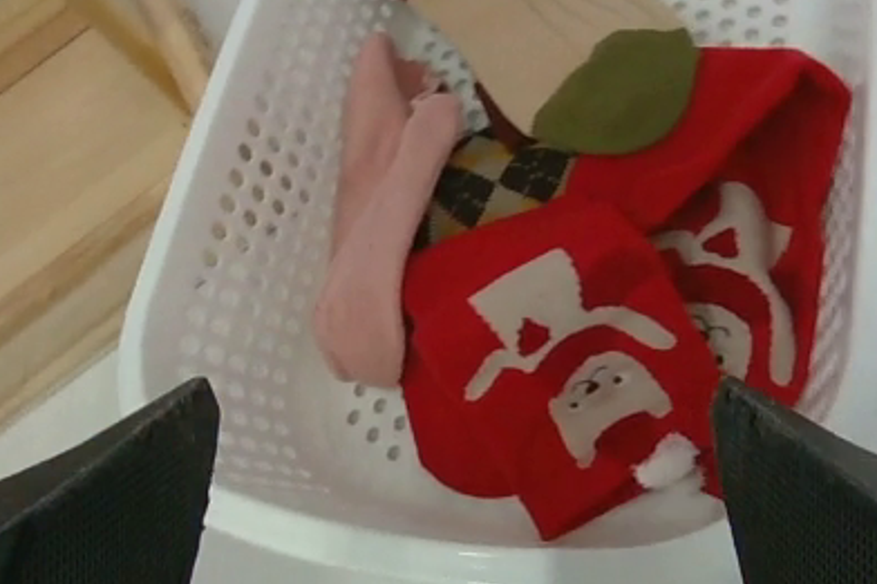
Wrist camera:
Is the 7.2 centimetres finger gap wide enough to fit the red sock at pixel (567,350)?
no
Which side of the pink sock at pixel (368,238) is the tan sock at pixel (544,21) on in the image, left or right?
right
If someone slid the red sock at pixel (567,350) over to the pink sock at pixel (368,238), would it travel up or down in the frame?
up
which direction does the red sock at pixel (567,350) need to be dragged to reach the pink sock at pixel (368,238), right or left?
left
Compared to the basket at pixel (189,305), is the pink sock at pixel (368,238) more to the left or to the right in this photo?
right
Considering only the image's vertical axis, to reach the red sock at pixel (567,350), which way does the tan sock at pixel (544,21) need to move?
down
In image coordinates, must the tan sock at pixel (544,21) move up or down to reach the basket at pixel (189,305)?
down
